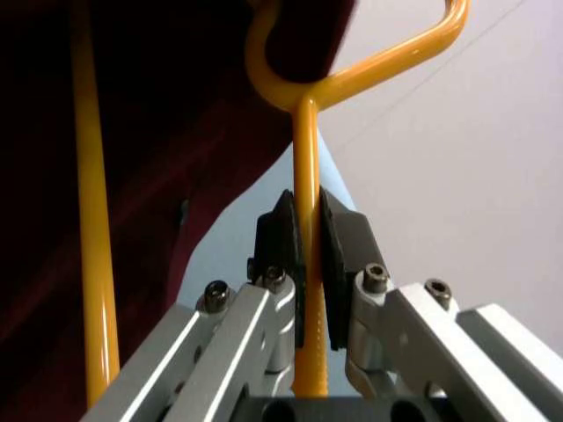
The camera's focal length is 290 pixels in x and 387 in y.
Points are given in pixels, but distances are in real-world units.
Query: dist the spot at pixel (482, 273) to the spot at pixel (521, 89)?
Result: I get 11.0 inches.
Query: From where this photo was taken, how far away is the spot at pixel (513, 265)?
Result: 19.4 inches or so.
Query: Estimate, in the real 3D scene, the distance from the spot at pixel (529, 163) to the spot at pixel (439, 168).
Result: 5.8 inches
